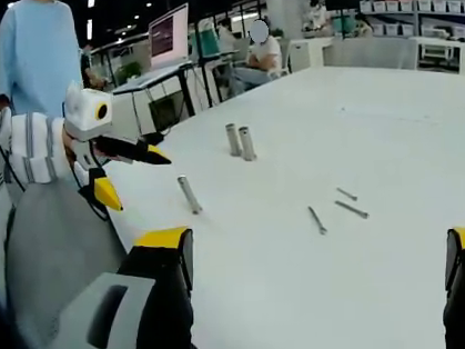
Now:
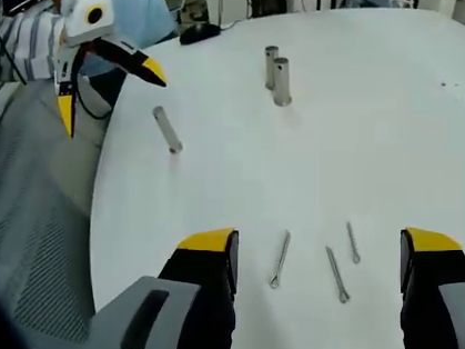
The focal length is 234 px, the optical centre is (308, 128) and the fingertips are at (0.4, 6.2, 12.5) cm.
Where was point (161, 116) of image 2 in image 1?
[185, 183]
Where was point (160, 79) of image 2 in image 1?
[166, 158]
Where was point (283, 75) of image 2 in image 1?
[247, 138]
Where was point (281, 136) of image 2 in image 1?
[267, 178]
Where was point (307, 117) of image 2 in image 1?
[277, 161]
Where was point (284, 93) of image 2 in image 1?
[250, 152]
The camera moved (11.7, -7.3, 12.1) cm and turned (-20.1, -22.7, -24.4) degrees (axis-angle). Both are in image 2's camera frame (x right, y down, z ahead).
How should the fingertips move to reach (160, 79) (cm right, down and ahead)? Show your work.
Same point in image 1: (166, 158)
Lens distortion: noticeable, but triangulation still works here
With the camera's turn undone = (166, 158) rotated by (20.1, 22.7, 24.4) degrees = (284, 40)
Parallax in x = 284 - 160 = 124 px
Pixels from centre = 284 - 308 = -24 px
Depth = (focal length · move right - pixels from centre · move ahead) / parallax = (234 · 11.7 - (-24) · 12.1) / 124 = (2737.8 - (-290.4)) / 124 = 3028.2 / 124 = 24.4 cm
Right of the camera ≈ -18.5 cm
Down from the camera ≈ -6.1 cm
Offset = (right, down, depth) - fingertips = (-18.5, -6.1, 24.4) - (0.4, 6.2, 12.5) = (-18.9, -12.3, 11.9) cm
Would closing now pinch that exact spot? no
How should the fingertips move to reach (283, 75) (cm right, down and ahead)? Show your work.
Same point in image 1: (247, 138)
Lens distortion: small
With the camera's turn undone = (247, 138) rotated by (20.1, 22.7, 24.4) degrees = (358, 48)
Parallax in x = 358 - 283 = 75 px
Pixels from centre = 358 - 308 = 50 px
Depth = (focal length · move right - pixels from centre · move ahead) / parallax = (234 · 11.7 - 50 · 12.1) / 75 = (2737.8 - 605) / 75 = 2132.8 / 75 = 28.4 cm
Right of the camera ≈ -3.2 cm
Down from the camera ≈ -6.6 cm
Offset = (right, down, depth) - fingertips = (-3.2, -6.6, 28.4) - (0.4, 6.2, 12.5) = (-3.6, -12.8, 15.9) cm
Would closing now pinch that exact spot? no
